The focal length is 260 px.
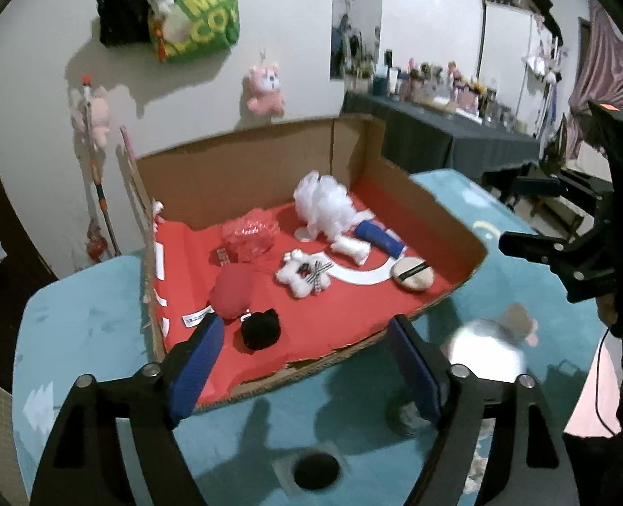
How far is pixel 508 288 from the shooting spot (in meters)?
0.30

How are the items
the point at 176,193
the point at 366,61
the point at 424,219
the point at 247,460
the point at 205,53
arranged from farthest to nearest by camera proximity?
1. the point at 366,61
2. the point at 205,53
3. the point at 424,219
4. the point at 176,193
5. the point at 247,460

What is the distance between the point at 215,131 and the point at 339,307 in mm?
1029

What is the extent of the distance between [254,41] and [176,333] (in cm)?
110.5

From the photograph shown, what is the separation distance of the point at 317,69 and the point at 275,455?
1.31 meters

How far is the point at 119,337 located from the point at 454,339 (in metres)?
0.33

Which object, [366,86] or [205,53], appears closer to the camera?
[205,53]

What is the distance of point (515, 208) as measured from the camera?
1.58 meters

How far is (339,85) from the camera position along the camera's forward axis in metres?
1.08

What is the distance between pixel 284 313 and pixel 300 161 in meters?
0.23

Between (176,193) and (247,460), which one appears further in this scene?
(176,193)

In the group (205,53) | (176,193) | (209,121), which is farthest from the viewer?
(209,121)

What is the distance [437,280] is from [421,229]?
0.08 meters

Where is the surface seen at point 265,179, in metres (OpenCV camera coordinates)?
(-0.067, -0.108, 0.361)

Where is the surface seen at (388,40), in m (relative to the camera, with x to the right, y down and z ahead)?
(0.421, -1.121, 0.969)

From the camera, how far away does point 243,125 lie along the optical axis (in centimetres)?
102.6

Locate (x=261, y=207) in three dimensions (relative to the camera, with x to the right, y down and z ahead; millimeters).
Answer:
(-77, -71, 391)

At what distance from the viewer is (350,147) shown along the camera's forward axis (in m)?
0.39

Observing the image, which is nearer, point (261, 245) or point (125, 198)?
point (261, 245)

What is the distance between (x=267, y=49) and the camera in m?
0.82

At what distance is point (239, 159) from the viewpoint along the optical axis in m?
0.32

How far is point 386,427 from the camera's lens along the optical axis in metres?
0.19

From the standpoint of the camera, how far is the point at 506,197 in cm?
142.6
